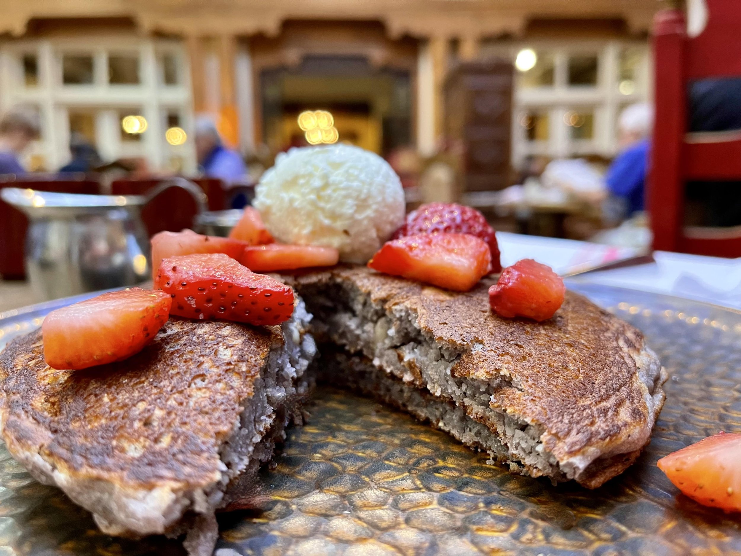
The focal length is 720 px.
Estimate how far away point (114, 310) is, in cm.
16.0
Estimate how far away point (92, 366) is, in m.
0.17
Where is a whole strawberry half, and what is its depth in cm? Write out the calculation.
Location: (223, 290)
Edges: (158, 275), (292, 307)
Span in the image = √((292 - 158)² + (307 - 275)²) = 138 px
Actual span ≈ 3.5 cm
Depth = focal length × actual span / span in the image = 720 × 3.5 / 138 = 18.3 cm
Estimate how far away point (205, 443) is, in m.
0.15
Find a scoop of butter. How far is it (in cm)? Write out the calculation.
Location: (331, 200)
Edges: (255, 188), (404, 210)
Span in the image = √((404 - 255)² + (210 - 188)²) = 151 px
Actual span ≈ 4.9 cm
Depth = focal length × actual span / span in the image = 720 × 4.9 / 151 = 23.4 cm
